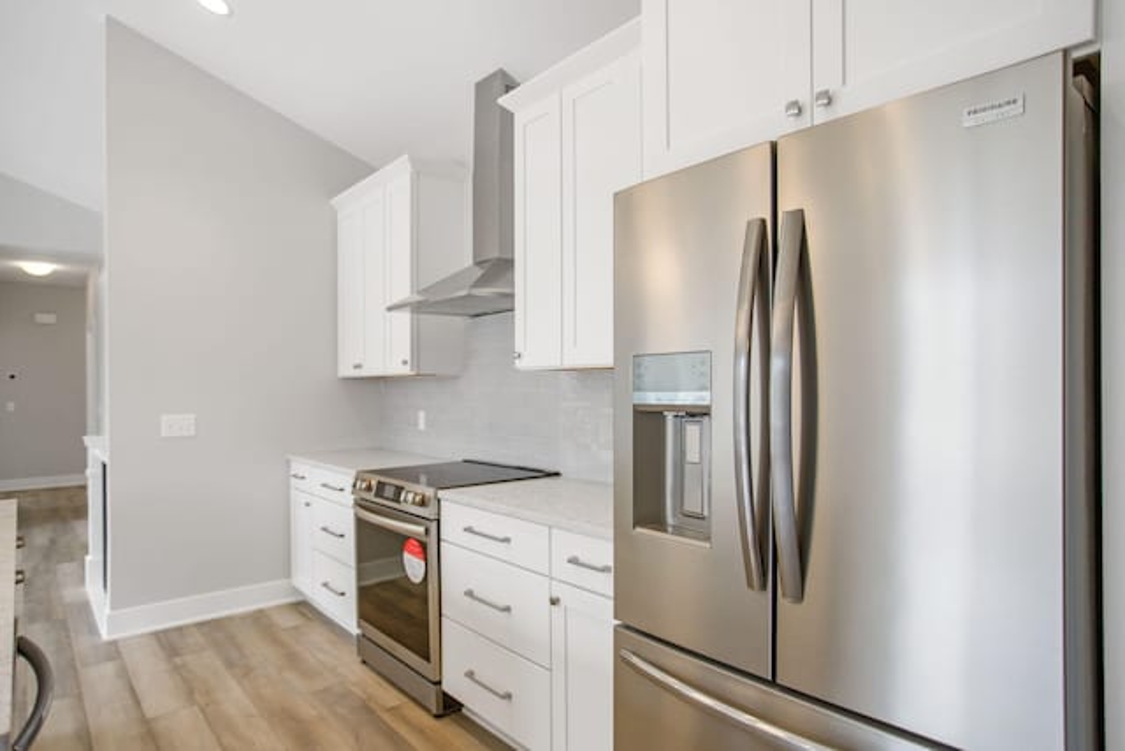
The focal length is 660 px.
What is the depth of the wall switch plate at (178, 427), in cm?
370.1
